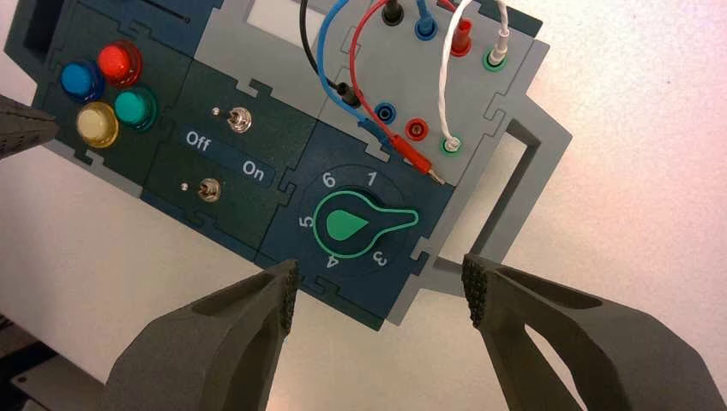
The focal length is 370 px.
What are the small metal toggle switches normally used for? They are normally used to turn something on or off.
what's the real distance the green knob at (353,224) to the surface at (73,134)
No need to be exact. 23 cm.
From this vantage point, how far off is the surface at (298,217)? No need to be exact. 24 cm.
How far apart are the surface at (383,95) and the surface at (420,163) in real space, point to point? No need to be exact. 5 cm.
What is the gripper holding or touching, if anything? The gripper's fingers are open and it isn't holding anything.
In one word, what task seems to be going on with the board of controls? Manipulation
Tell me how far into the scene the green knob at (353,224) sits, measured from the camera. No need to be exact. 21 cm.
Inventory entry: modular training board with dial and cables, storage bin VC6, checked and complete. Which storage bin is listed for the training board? The training board is listed in storage bin VC6.
